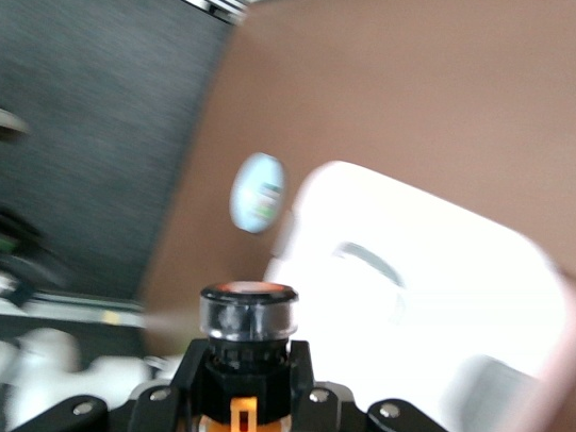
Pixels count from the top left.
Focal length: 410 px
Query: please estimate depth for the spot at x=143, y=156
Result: 58.2 inches
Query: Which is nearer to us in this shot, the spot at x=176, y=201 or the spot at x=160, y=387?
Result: the spot at x=160, y=387
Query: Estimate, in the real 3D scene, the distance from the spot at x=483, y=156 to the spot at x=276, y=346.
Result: 18.3 inches
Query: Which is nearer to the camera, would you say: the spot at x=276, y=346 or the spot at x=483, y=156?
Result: the spot at x=276, y=346
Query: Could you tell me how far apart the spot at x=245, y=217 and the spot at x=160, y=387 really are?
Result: 34.3 inches
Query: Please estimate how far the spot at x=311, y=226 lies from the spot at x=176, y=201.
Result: 43.0 inches
